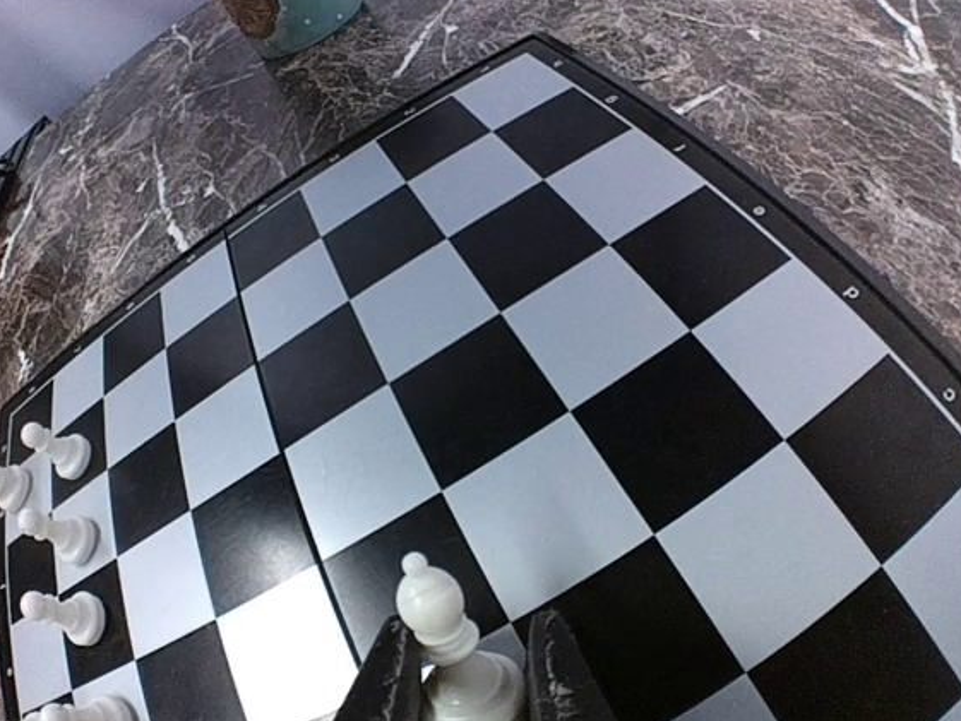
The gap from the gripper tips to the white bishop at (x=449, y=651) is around 0.5 in.
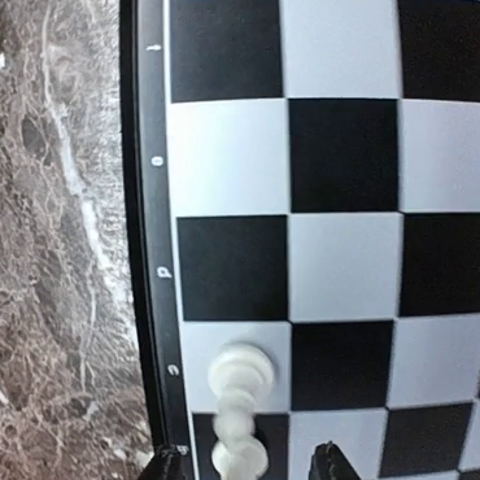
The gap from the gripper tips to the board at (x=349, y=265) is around 2.4 in.
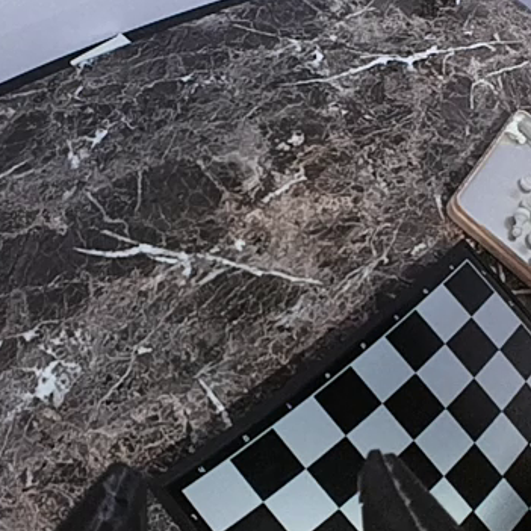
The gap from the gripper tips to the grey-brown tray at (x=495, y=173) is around 16.3 in.
